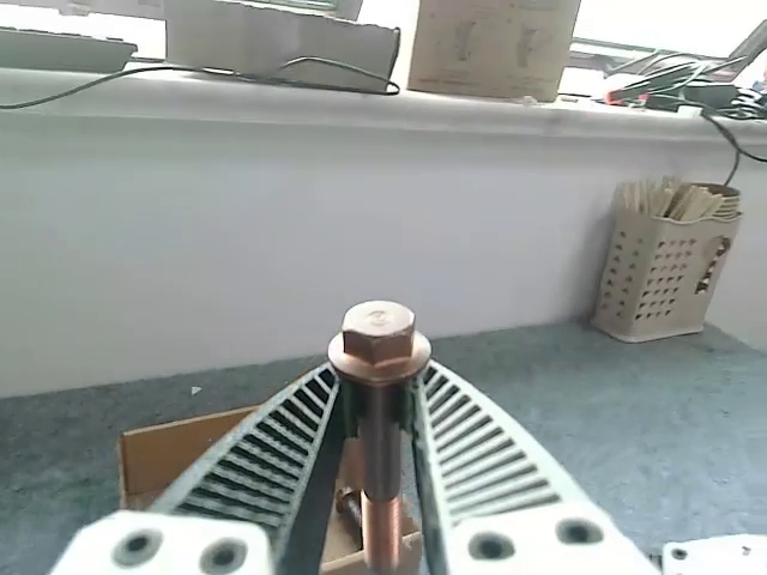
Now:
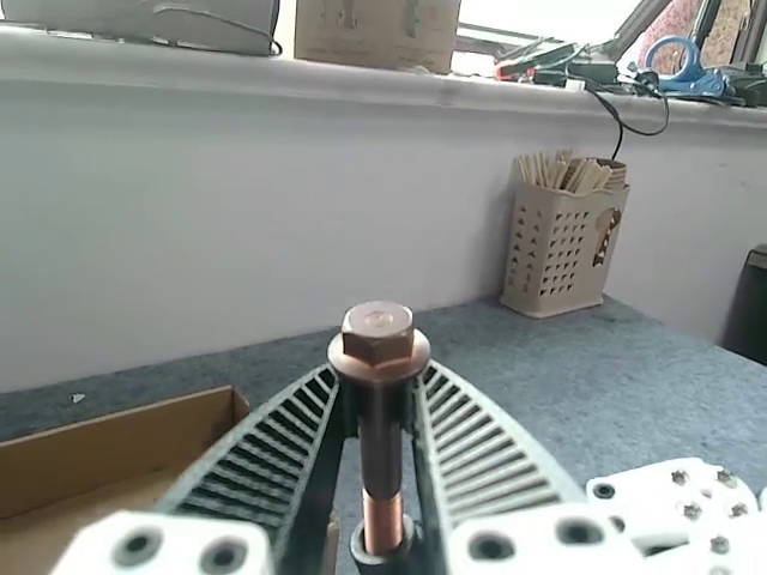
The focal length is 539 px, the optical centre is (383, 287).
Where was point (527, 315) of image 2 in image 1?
[620, 339]
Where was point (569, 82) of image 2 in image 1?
[683, 107]
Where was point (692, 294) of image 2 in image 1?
out of view
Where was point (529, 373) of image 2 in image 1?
[617, 401]
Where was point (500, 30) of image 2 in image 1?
[615, 44]
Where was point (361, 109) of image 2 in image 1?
[466, 136]
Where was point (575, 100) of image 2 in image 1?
[688, 125]
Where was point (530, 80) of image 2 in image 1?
[641, 106]
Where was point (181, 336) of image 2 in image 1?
[290, 337]
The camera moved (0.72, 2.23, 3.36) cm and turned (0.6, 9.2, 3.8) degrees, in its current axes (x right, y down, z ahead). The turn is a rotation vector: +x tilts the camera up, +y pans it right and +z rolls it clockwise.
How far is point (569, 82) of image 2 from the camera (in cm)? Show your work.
Same point in image 1: (683, 107)
Lens distortion: small
With the camera's turn undone = (683, 107) rotated by (-0.6, -9.2, -3.8) degrees = (566, 110)
Parallax in y = 110 - 82 = 28 px
Pixels from centre = 110 - 287 = -177 px
Depth = (focal length * move down - pixels from centre * move ahead) / parallax = (539 * 2.23 - (-177) * 3.36) / 28 = (1201.97 - (-594.72)) / 28 = 1796.69 / 28 = 64.2 cm
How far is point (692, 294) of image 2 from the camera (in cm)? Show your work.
Same point in image 1: out of view, so can't triangulate
Depth ~ 99.2 cm
